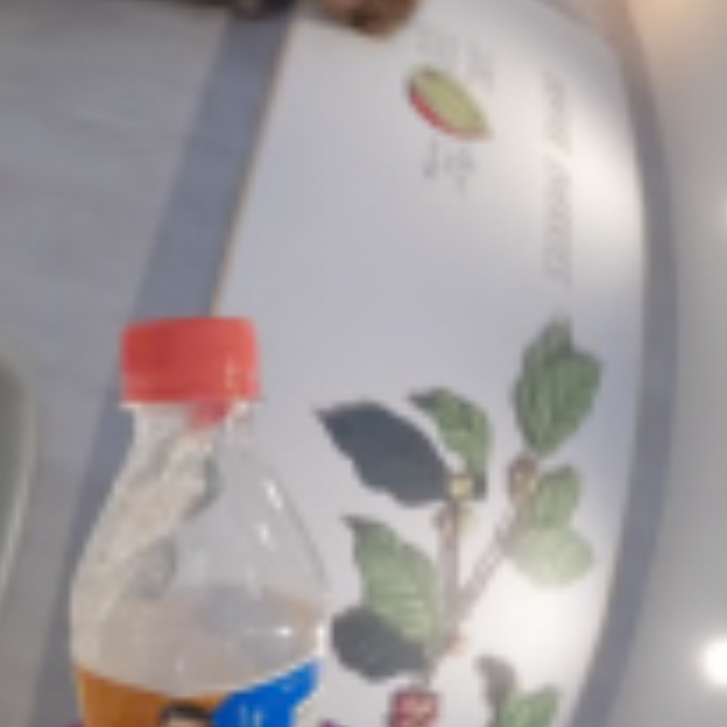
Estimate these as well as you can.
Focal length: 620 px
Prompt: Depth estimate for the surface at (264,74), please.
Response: 1.48 m

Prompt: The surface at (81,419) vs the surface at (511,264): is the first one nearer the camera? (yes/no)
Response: yes

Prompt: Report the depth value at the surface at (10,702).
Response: 0.97 m

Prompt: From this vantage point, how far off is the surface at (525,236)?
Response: 1.60 m

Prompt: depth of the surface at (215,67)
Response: 1.44 m

